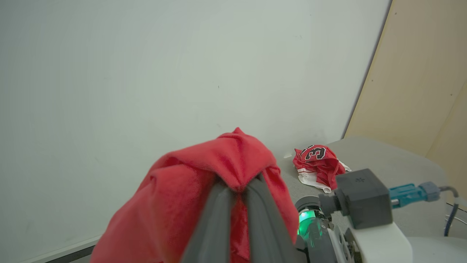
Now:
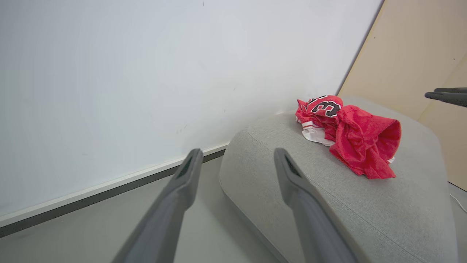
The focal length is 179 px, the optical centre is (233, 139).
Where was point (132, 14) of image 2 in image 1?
[171, 102]
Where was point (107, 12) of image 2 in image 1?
[156, 103]
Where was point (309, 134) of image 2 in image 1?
[303, 179]
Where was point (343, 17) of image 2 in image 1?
[337, 69]
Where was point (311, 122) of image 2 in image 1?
[303, 169]
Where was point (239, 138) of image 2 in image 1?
hidden
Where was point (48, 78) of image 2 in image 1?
[116, 147]
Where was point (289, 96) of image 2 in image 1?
[297, 139]
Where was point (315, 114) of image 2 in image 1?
[307, 161]
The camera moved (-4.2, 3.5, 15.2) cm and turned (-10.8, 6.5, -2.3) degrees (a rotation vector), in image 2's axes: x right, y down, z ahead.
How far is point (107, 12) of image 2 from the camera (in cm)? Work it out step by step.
Same point in image 1: (156, 103)
Lens distortion: too large to triangulate
Depth by eye: about 35.5 cm
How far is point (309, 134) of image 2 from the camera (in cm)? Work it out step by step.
Same point in image 1: (303, 179)
Lens distortion: small
Without the rotation = (303, 179) rotated by (10.8, -6.5, 2.3) degrees = (278, 146)
Shift in x = 278 - 309 = -31 px
Pixels from centre = 278 - 233 = 45 px
Depth = (focal length * move right - pixels from centre * move ahead) / shift = (179 * (-4.2) - 45 * 15.2) / (-31) = (-751.8 - 684) / (-31) = -1435.8 / (-31) = 46.3 cm
